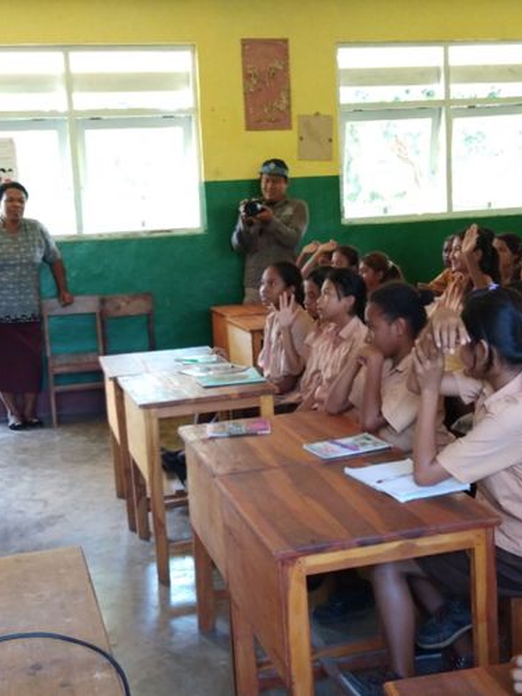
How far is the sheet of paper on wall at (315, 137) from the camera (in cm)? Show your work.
Opposite edges: (316, 112), (316, 162)
True size ≈ 35.2 cm
Size in pixels = 162 - 112 = 50 px
Focal length ≈ 880 px
Distance from the camera = focal length · true size / size in pixels = 880 · 35.2 / 50 = 619.5 cm
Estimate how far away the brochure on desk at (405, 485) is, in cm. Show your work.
Opposite edges: (345, 468), (470, 488)
True size ≈ 28.9 cm
Size in pixels = √((470 - 345)² + (488 - 468)²) = 127 px
Distance from the camera = focal length · true size / size in pixels = 880 · 28.9 / 127 = 200.3 cm
